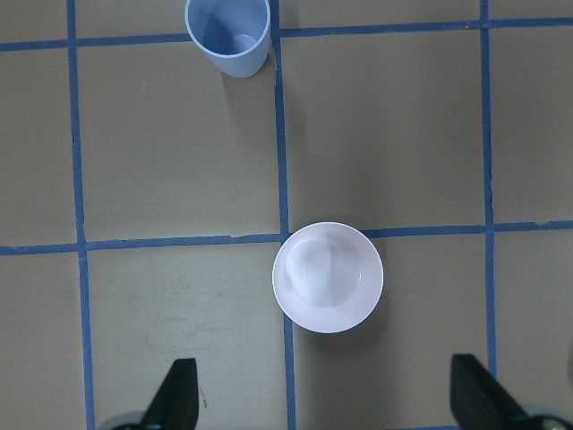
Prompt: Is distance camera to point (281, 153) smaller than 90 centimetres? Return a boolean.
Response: True

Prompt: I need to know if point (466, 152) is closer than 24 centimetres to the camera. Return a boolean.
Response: False

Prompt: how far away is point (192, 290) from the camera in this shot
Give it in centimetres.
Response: About 48.9 centimetres.

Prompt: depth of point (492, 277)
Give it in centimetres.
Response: About 48.7 centimetres.

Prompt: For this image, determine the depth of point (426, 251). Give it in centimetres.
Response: About 48.7 centimetres.

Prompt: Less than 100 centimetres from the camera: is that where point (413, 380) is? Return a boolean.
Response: True

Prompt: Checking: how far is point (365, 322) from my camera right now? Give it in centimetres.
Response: About 48.9 centimetres.

